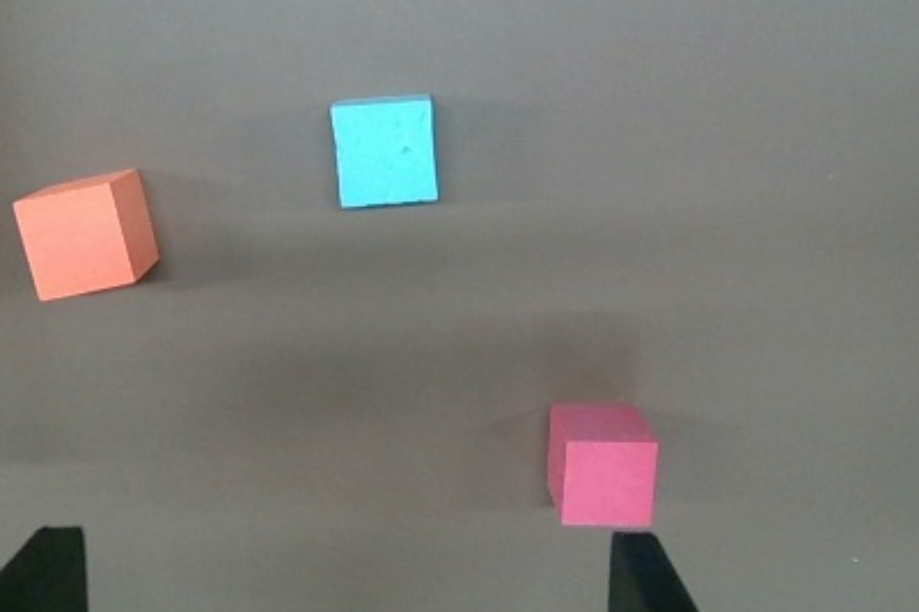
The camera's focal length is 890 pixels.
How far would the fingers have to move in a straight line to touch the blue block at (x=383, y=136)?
36.8 cm

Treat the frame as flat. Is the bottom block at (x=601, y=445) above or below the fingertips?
Above

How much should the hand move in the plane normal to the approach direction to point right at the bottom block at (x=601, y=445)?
Right 13.1 cm / down 11.6 cm

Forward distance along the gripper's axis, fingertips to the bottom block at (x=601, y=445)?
38.4 cm

